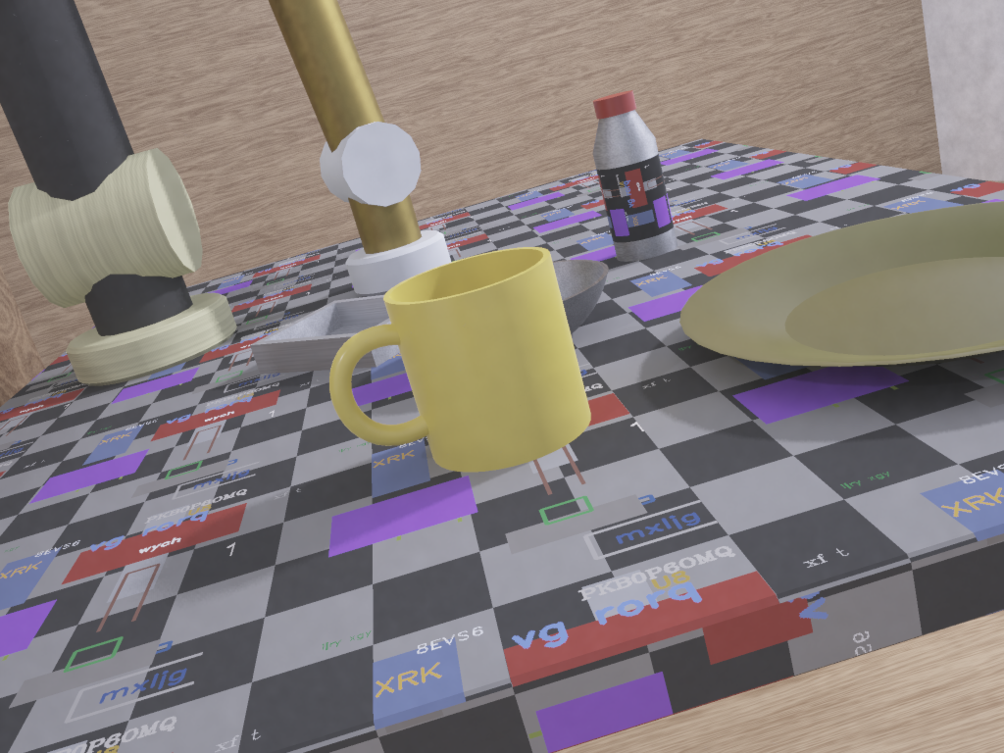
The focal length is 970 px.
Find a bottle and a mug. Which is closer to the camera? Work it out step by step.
Bottle: pixel (631, 180), depth ≈ 70.8 cm
Mug: pixel (476, 363), depth ≈ 41.5 cm
Compare the depths: 41.5 < 70.8
Closer to the camera: mug
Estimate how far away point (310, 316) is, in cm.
74.1
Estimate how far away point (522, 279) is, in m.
0.413
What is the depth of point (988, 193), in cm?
64.6
